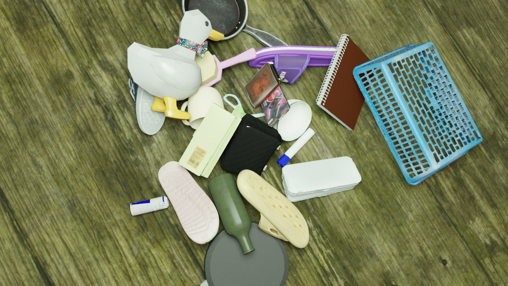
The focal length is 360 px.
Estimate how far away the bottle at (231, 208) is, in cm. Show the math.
Opposite edges: (218, 175), (250, 252)
True span parallel to the image plane ≈ 21.4 cm
Span in pixels = √((250 - 218)² + (252 - 175)²) = 83 px
Distance from the camera = focal length · true span / span in pixels = 360 · 21.4 / 83 = 92.8 cm
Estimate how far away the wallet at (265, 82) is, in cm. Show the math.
Opposite edges: (276, 69), (249, 99)
True span parallel to the image plane ≈ 10.8 cm
Span in pixels = √((276 - 249)² + (99 - 69)²) = 40 px
Distance from the camera = focal length · true span / span in pixels = 360 · 10.8 / 40 = 97.2 cm
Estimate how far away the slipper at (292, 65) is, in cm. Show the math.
Opposite edges: (248, 63), (330, 63)
True span parallel to the image plane ≈ 22.8 cm
Span in pixels = 330 - 248 = 82 px
Distance from the camera = focal length · true span / span in pixels = 360 · 22.8 / 82 = 100.1 cm
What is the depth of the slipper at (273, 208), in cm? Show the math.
Opposite edges: (237, 177), (308, 244)
True span parallel to the image plane ≈ 25.4 cm
Span in pixels = √((308 - 237)² + (244 - 177)²) = 98 px
Distance from the camera = focal length · true span / span in pixels = 360 · 25.4 / 98 = 93.3 cm
